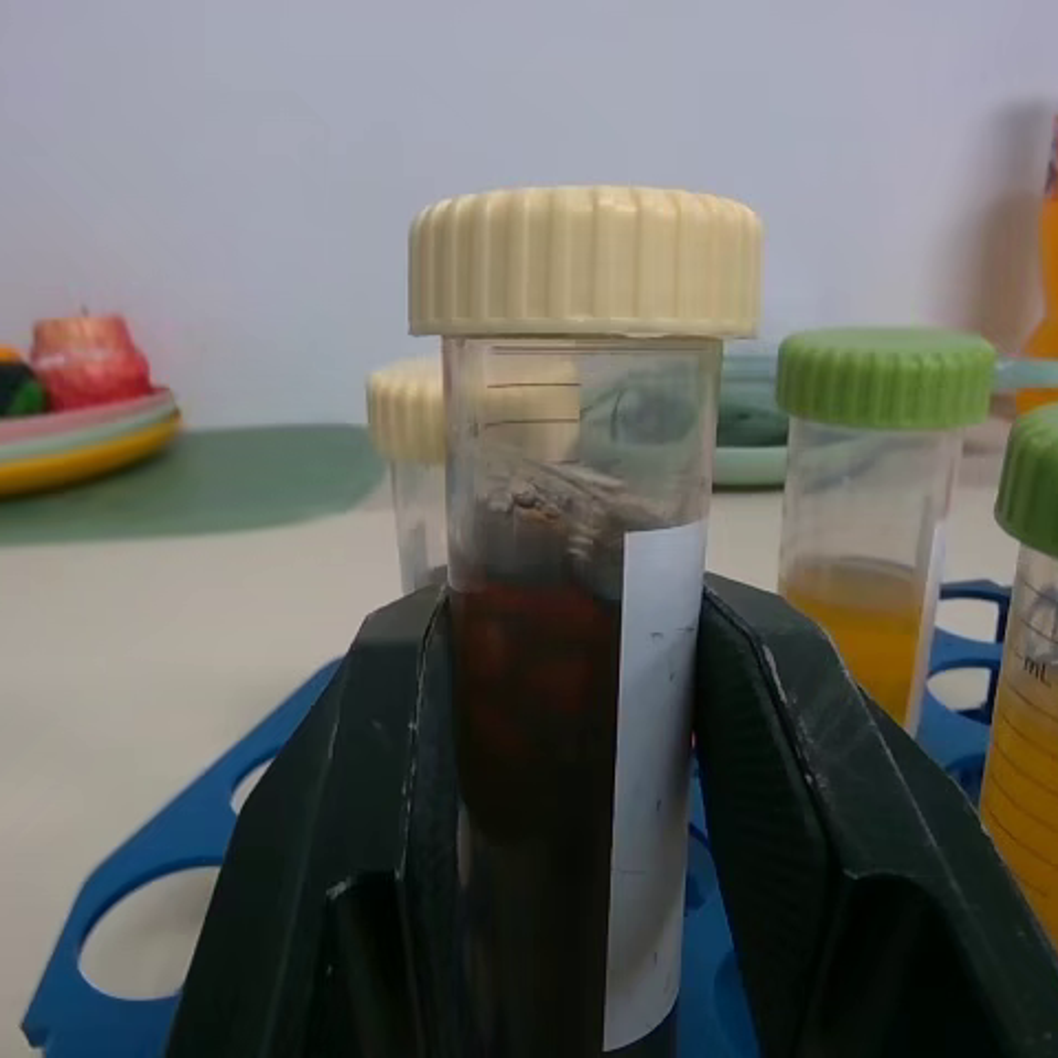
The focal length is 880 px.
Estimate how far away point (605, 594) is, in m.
0.079
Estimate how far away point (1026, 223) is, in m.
0.549
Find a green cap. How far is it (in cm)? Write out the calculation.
Pixel: (847, 375)
Endpoints: (779, 379), (992, 379)
Apparent size = 992 − 779 = 213 px
Actual size ≈ 3.3 cm
Depth = focal length × actual size ÷ apparent size = 880 × 3.3 ÷ 213 = 13.6 cm
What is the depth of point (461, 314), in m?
0.076
